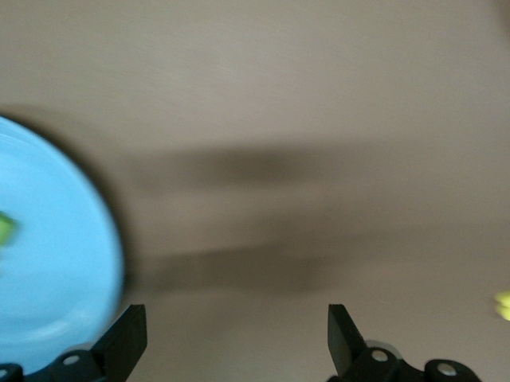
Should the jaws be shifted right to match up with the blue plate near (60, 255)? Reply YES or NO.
NO.
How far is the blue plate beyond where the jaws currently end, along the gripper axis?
Around 2.2in to go.
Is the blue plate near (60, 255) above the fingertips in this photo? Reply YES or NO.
YES.
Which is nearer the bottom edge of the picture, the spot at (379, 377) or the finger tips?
The spot at (379, 377) is nearer the bottom of the picture than the finger tips.
